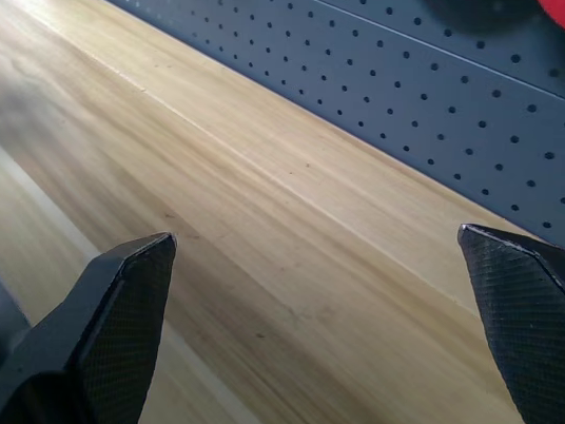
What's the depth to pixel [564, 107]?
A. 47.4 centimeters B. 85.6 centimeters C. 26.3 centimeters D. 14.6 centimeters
C
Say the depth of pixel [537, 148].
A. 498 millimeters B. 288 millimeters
B
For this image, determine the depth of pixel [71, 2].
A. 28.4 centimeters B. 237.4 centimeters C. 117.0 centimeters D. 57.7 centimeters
D
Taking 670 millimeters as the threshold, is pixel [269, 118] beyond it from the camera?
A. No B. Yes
A
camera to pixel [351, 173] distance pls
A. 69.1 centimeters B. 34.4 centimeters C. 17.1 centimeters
B
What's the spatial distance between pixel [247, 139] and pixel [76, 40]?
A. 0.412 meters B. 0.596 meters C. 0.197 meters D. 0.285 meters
D
